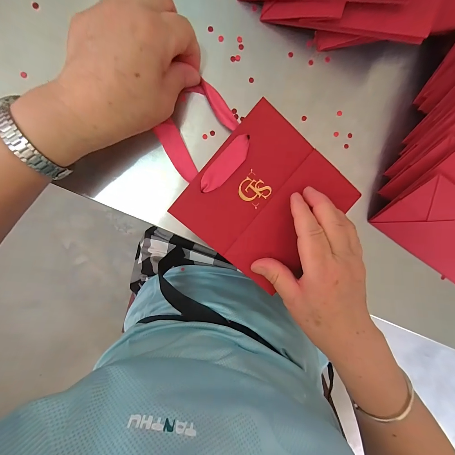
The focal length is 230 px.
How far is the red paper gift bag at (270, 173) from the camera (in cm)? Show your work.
Edges: (187, 89), (344, 212)
Real size: about 19.3 cm
Size in pixels = sqrt((344 - 187)^2 + (212 - 89)^2) = 199 px
Depth = focal length * real size / size in pixels = 230 * 19.3 / 199 = 22.3 cm
